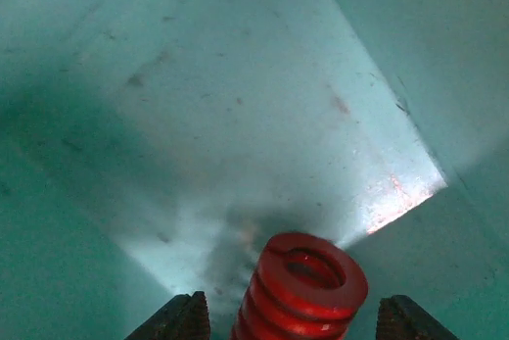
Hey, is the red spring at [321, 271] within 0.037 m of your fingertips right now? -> yes
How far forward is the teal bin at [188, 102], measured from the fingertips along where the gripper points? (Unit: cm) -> 2.7 cm
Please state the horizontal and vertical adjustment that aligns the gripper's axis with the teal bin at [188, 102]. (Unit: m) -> left 0.029 m, up 0.047 m
